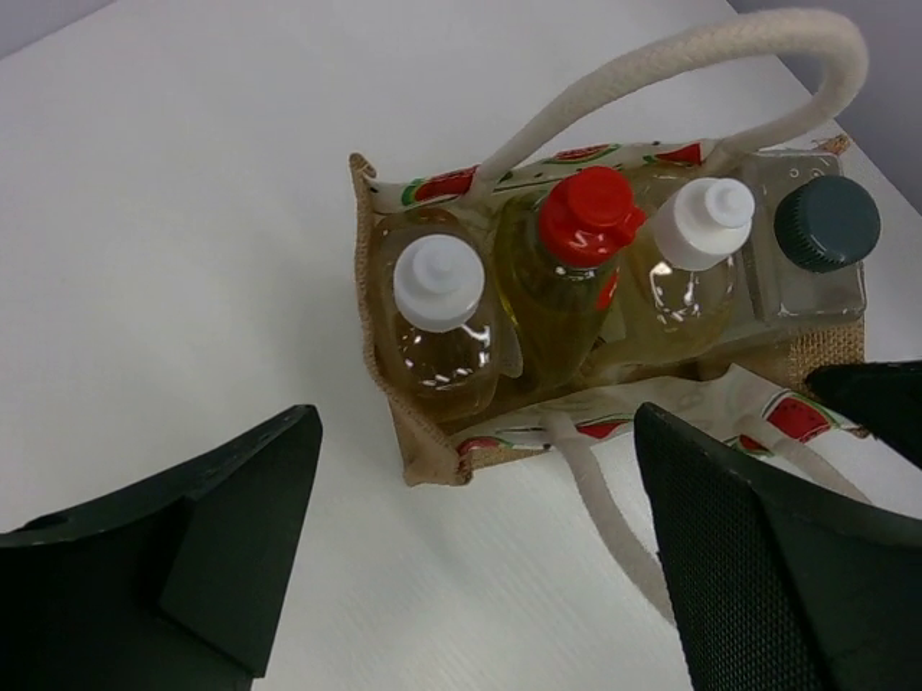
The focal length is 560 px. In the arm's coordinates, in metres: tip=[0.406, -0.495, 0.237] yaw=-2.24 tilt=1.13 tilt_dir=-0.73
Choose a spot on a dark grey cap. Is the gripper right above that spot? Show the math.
Dark grey cap: at (827, 222)
Where the gripper would land: (456, 437)
Gap right in the picture ~ 0.135 m
Gap up in the picture ~ 0.077 m
Picture right, in the arm's axes = (cos(yaw), sin(yaw)) = (cos(-2.24), sin(-2.24)) = (-0.620, -0.784)
Picture up, in the arm's axes = (-sin(yaw), cos(yaw)) = (0.784, -0.620)
Move = gap right * picture right + gap up * picture up = 0.135 * (-0.620, -0.784) + 0.077 * (0.784, -0.620) = (-0.023, -0.154) m
New position = tip + move = (0.406, -0.495) + (-0.023, -0.154) = (0.383, -0.649) m
Distance to move = sqrt((-0.023)**2 + (-0.154)**2) = 0.156 m
Lined up (within 0.02 m)? 0.156 >= 0.02, so no
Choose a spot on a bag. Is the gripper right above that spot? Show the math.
Bag: at (479, 183)
Where the gripper would land: (456, 437)
Gap right in the picture ~ 0.008 m
Gap up in the picture ~ 0.101 m
Picture right, in the arm's axes = (cos(yaw), sin(yaw)) = (cos(-2.24), sin(-2.24)) = (-0.620, -0.784)
Picture up, in the arm's axes = (-sin(yaw), cos(yaw)) = (0.784, -0.620)
Move = gap right * picture right + gap up * picture up = 0.008 * (-0.620, -0.784) + 0.101 * (0.784, -0.620) = (0.074, -0.069) m
New position = tip + move = (0.406, -0.495) + (0.074, -0.069) = (0.480, -0.564) m
Distance to move = sqrt(0.074**2 + (-0.069)**2) = 0.101 m
Lined up (within 0.02 m)? 0.101 >= 0.02, so no
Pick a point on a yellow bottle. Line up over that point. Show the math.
Yellow bottle: at (562, 236)
Where the gripper would land: (456, 437)
Gap right in the picture ~ 0.030 m
Gap up in the picture ~ 0.060 m
Picture right, in the arm's axes = (cos(yaw), sin(yaw)) = (cos(-2.24), sin(-2.24)) = (-0.620, -0.784)
Picture up, in the arm's axes = (-sin(yaw), cos(yaw)) = (0.784, -0.620)
Move = gap right * picture right + gap up * picture up = 0.030 * (-0.620, -0.784) + 0.060 * (0.784, -0.620) = (0.028, -0.061) m
New position = tip + move = (0.406, -0.495) + (0.028, -0.061) = (0.434, -0.556) m
Distance to move = sqrt(0.028**2 + (-0.061)**2) = 0.067 m
Lined up to begin with (within 0.02 m)? 0.067 >= 0.02, so no
